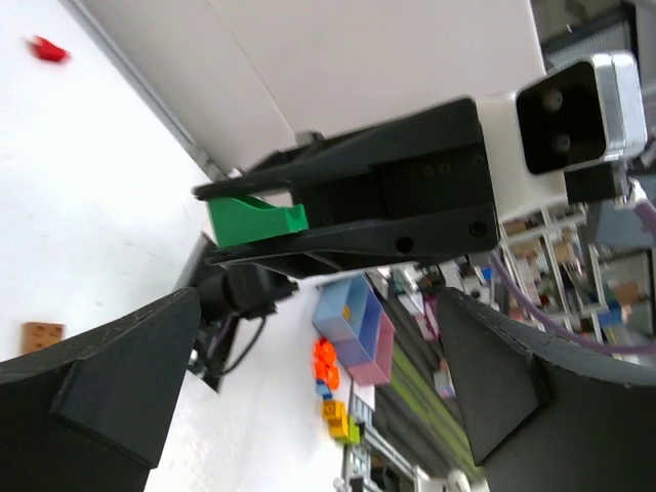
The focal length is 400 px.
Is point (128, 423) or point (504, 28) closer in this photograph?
point (128, 423)

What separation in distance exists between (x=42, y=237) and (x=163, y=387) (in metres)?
0.38

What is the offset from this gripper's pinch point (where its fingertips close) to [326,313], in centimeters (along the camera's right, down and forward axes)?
(-0.4, 11.3, 69.6)

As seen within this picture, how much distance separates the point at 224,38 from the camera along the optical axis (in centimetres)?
61.3

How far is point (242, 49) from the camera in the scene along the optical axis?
2.045 feet

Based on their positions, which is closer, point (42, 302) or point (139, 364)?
point (139, 364)

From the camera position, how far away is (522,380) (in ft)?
0.26

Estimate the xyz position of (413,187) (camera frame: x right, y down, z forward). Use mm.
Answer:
(40, -31, 195)

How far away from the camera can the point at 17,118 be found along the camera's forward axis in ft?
1.37

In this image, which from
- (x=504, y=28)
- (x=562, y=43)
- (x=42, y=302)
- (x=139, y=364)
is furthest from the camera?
(x=562, y=43)

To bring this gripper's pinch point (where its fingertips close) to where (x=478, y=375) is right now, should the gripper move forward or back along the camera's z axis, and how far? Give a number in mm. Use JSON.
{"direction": "back", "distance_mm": 44}

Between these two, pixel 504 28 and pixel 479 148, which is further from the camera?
pixel 504 28

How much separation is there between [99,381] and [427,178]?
0.16m

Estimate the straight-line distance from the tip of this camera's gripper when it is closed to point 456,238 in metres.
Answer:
0.07

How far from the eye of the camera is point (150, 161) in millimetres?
574

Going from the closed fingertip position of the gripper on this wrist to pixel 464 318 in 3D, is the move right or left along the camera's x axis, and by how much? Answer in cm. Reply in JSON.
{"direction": "right", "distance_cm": 4.4}

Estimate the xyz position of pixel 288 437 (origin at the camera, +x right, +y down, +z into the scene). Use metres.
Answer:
(-0.070, 0.304, 0.654)

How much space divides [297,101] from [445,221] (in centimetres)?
56.7

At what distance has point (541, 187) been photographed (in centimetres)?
18.8

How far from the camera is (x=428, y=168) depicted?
0.19m

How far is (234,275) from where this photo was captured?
0.49 m

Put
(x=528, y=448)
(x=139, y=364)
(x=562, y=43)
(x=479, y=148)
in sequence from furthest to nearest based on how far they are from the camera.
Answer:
(x=562, y=43) > (x=479, y=148) > (x=139, y=364) > (x=528, y=448)

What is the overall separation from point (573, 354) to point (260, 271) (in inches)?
17.09

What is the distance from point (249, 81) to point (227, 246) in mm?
585

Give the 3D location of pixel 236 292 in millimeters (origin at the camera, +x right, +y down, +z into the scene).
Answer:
(-116, 50, 490)

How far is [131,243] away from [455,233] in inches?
17.53

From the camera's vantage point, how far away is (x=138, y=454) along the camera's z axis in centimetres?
10.1
